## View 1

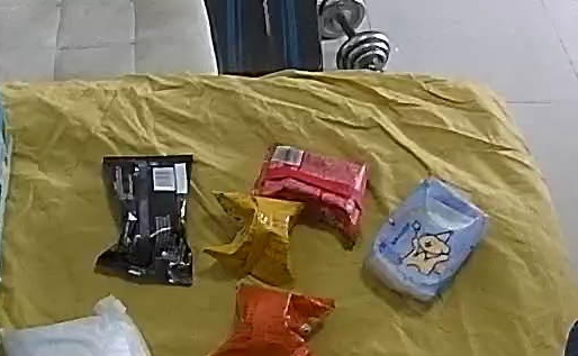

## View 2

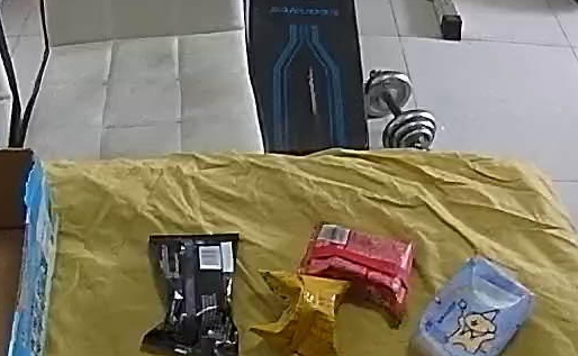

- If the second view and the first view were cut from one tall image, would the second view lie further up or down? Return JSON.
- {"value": "up"}
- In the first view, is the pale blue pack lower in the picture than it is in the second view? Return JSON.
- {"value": "no"}
